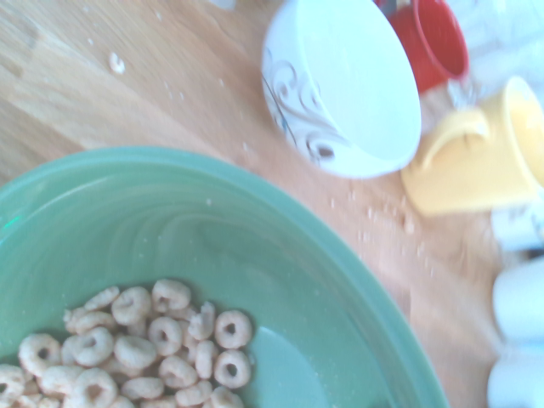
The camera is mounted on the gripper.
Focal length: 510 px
The z-distance from the camera to the surface at (184, 76) is 33.8 cm.
The z-distance from the camera to the surface at (444, 270) is 50.1 cm.
The camera depth at the surface at (133, 141) is 30.0 cm.
The real-world distance between the surface at (400, 175) and the surface at (184, 76) is approximately 24.0 cm.
The additional distance from the camera to the surface at (284, 155), beyond the surface at (64, 104), is 10.9 cm.
The camera's distance to the surface at (400, 175) comes out to 48.8 cm.
The camera is separated from the surface at (410, 218) by 48.3 cm.
Measured point to point, the surface at (444, 270) and the surface at (64, 104) are 37.5 cm apart.
